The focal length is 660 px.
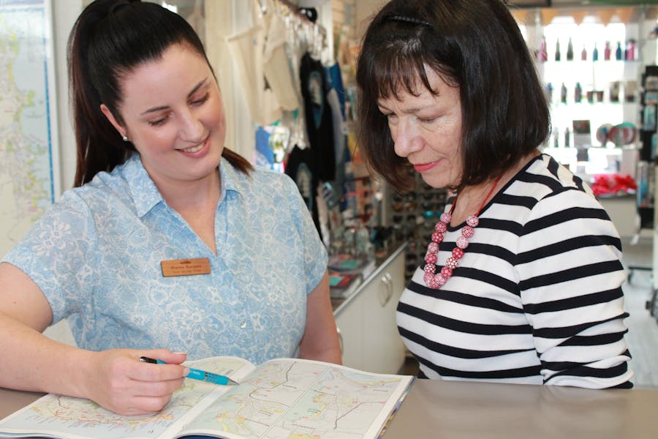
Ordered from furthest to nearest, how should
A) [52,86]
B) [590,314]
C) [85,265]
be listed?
[52,86], [85,265], [590,314]

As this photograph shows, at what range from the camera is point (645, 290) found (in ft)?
23.6

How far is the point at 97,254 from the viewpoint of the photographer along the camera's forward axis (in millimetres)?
1535

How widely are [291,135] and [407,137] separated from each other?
2.73 m

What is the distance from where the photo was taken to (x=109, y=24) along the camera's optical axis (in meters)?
1.55

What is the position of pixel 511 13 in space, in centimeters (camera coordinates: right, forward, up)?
(39, 142, 44)

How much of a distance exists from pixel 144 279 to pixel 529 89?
3.18 ft

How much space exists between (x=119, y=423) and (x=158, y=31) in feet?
2.89

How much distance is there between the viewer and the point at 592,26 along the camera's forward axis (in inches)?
320

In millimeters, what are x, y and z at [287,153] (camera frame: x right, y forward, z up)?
(-254, 4062, 407)

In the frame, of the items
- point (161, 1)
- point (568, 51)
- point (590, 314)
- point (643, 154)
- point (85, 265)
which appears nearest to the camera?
point (590, 314)

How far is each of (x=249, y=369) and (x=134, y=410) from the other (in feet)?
0.89

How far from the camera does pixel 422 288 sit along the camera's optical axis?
154 centimetres

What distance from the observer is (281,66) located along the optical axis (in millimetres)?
3760

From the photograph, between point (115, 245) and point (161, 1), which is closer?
point (115, 245)

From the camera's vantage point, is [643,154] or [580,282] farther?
[643,154]

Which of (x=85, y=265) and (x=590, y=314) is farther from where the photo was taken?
(x=85, y=265)

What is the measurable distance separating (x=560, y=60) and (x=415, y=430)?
7768 millimetres

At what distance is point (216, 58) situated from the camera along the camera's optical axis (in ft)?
10.6

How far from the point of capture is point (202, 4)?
3096mm

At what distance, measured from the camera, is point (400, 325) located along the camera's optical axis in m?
1.58

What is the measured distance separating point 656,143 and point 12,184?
19.0 ft

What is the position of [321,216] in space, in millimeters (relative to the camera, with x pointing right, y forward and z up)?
(-52, 4484, 22)
